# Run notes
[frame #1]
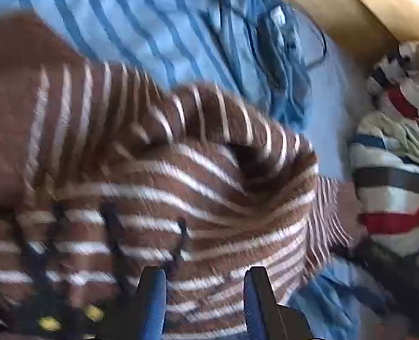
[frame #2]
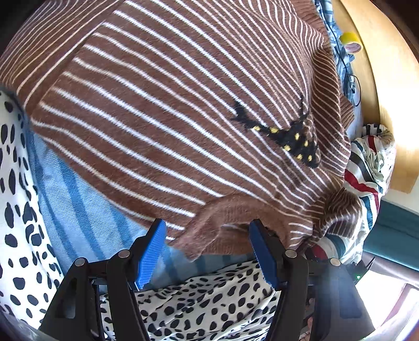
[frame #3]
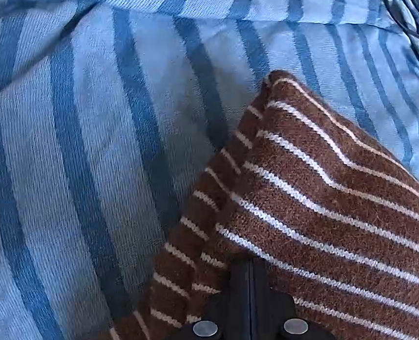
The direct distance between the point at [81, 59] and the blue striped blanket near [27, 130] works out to 2 inches.
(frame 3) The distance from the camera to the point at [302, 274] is 4 inches.
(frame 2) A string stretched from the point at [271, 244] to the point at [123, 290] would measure 3 inches.
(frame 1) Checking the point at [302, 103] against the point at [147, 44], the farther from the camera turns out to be the point at [302, 103].
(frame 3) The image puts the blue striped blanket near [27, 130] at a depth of 5 inches.
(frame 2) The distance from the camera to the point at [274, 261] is 3 inches.
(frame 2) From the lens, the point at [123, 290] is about 2 inches away.
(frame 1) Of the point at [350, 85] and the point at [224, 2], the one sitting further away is the point at [350, 85].
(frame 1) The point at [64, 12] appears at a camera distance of 13 inches.
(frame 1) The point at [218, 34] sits 18 inches from the camera.
